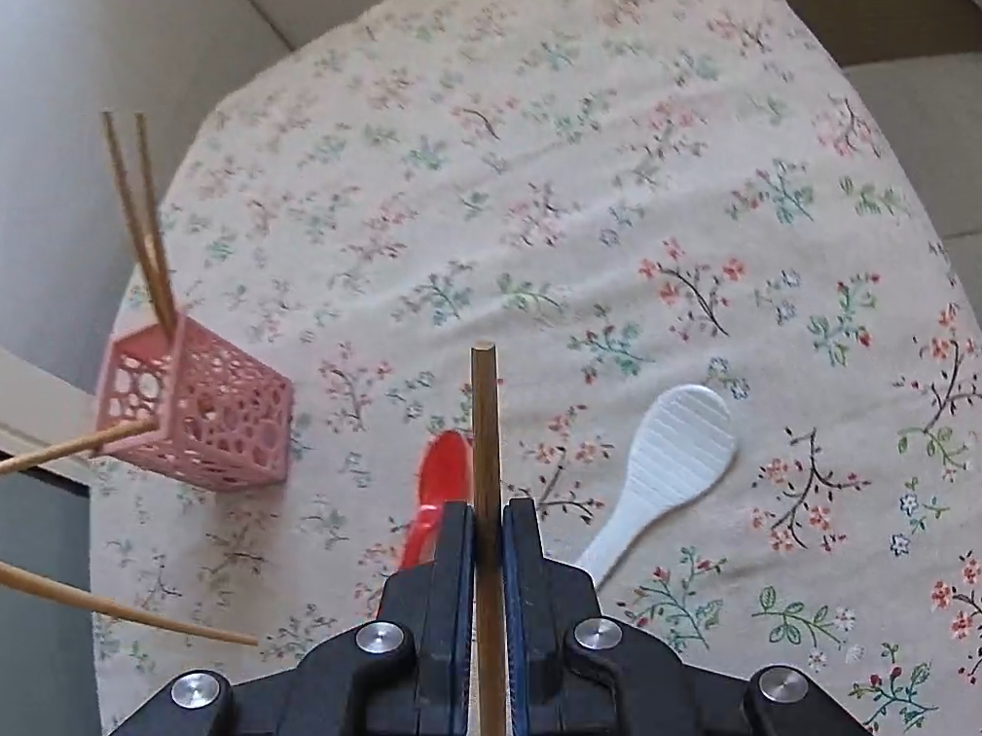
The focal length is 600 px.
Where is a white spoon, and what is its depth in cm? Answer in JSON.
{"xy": [682, 449], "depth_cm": 26.0}
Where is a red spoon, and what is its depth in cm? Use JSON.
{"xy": [445, 475], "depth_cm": 29.7}
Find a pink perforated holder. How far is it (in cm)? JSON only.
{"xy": [223, 409], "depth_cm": 30.5}
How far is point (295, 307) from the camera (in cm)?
40.5
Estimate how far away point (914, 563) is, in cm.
19.7
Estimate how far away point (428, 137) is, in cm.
42.5
